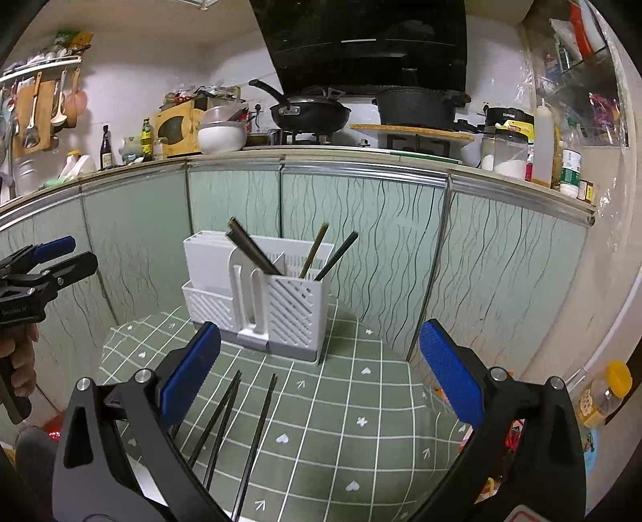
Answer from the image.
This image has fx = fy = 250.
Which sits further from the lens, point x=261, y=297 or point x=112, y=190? point x=112, y=190
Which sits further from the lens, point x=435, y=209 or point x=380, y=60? point x=380, y=60
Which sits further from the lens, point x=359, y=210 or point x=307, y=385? point x=359, y=210
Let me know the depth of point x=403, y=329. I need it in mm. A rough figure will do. 674
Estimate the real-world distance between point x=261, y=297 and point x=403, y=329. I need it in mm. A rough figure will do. 490
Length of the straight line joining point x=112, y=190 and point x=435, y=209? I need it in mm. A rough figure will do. 937
